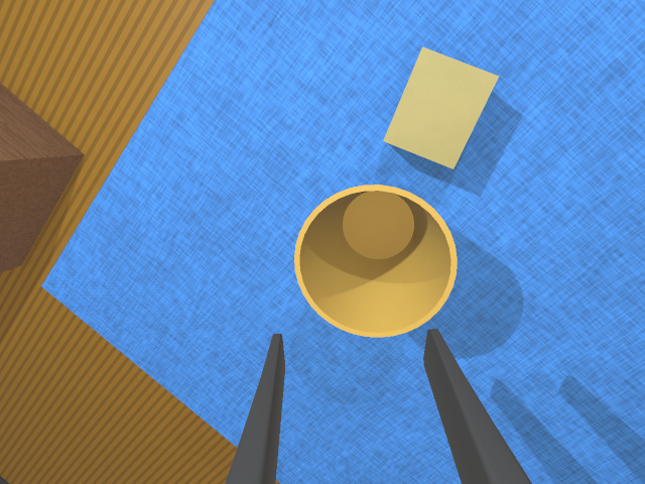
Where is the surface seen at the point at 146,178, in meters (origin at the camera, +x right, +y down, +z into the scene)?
(-0.144, -0.051, 0.306)

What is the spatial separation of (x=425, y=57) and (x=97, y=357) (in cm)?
179.5

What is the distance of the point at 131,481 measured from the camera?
1.753m

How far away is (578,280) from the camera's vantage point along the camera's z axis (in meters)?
0.271

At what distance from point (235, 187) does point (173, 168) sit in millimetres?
53

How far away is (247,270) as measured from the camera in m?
0.314

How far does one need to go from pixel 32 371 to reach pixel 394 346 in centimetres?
197.1

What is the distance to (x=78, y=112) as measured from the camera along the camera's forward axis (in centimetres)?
128.6

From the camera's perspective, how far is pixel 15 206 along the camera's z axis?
122.1cm

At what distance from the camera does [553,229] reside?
26.4 cm

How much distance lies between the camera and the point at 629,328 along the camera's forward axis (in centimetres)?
27.4

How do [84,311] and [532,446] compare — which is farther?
[84,311]

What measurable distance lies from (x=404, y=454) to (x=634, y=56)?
13.53 inches

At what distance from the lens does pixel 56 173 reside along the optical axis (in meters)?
1.274

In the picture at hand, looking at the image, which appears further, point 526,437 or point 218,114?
point 526,437

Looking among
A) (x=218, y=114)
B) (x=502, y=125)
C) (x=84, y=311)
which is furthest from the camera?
(x=84, y=311)

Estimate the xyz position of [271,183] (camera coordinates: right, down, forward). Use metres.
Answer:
(-0.039, -0.046, 0.289)

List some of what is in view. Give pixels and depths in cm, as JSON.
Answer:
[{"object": "cup", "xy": [375, 260], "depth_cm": 28.6}, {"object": "block", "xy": [439, 107], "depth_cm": 22.1}]
